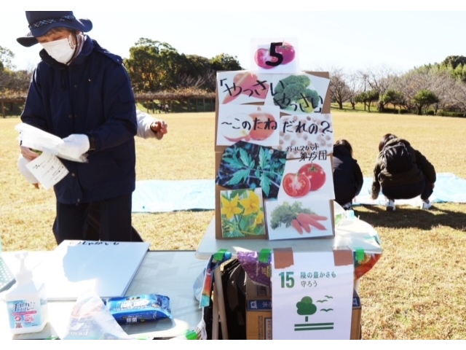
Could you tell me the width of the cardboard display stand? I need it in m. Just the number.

0.39

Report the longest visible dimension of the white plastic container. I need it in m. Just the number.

0.19

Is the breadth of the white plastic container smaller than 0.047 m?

nope

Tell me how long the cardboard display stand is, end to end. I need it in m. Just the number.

0.56

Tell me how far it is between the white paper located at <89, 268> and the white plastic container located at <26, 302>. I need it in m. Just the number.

0.32

